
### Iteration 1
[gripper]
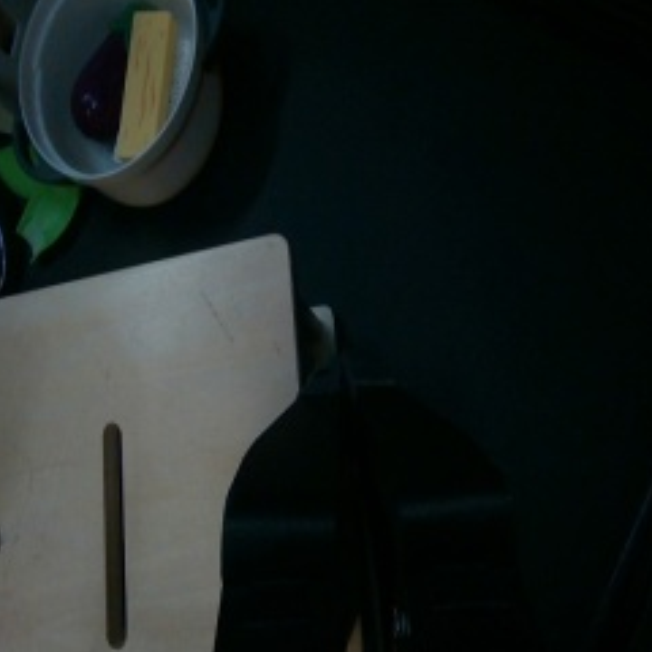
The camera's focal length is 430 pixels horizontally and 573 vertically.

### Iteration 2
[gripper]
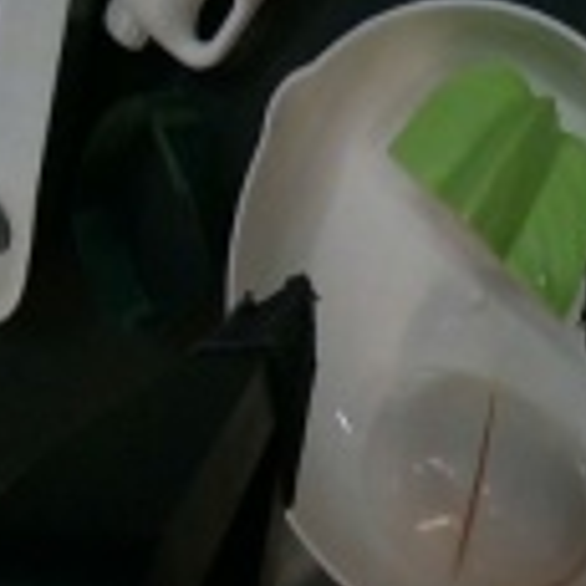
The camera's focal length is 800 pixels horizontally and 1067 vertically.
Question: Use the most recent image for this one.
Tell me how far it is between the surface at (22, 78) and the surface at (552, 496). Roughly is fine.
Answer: 16 centimeters

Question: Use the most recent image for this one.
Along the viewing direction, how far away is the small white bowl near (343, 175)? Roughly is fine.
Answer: 21 centimeters

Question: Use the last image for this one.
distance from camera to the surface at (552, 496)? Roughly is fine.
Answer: 20 centimeters

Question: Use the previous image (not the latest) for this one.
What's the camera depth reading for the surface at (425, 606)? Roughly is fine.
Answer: 7 centimeters

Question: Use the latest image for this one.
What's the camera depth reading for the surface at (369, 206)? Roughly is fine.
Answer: 21 centimeters

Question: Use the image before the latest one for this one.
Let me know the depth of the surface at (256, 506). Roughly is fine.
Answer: 7 centimeters

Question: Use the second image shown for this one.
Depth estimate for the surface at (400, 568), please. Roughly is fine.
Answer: 21 centimeters

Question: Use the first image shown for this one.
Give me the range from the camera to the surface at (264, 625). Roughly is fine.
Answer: 7 centimeters

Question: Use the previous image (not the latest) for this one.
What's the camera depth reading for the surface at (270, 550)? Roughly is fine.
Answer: 7 centimeters

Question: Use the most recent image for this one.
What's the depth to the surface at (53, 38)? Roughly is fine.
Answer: 21 centimeters

